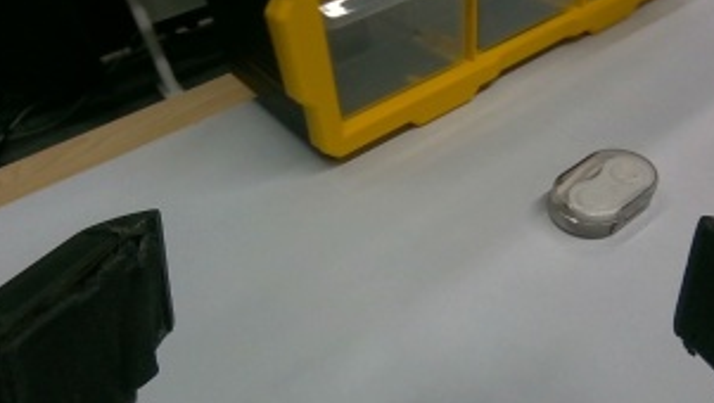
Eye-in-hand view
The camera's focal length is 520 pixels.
Euclidean the glossy oval case located at (606, 190)–the spot at pixel (143, 311) (cm)	25.3
Euclidean the spot at pixel (193, 378)–the spot at pixel (639, 98) (cm)	33.6
Euclidean the spot at pixel (679, 53)–the spot at pixel (425, 129) (cm)	21.4
Euclidean the spot at pixel (24, 382)–the spot at pixel (598, 368) (cm)	21.8
depth offset the spot at pixel (679, 53) relative to the glossy oval case located at (606, 190) (cm)	12.1
lens-to-spot at pixel (24, 382) distance (cm)	5.7
camera-to-spot at pixel (143, 311) distance (cm)	7.8
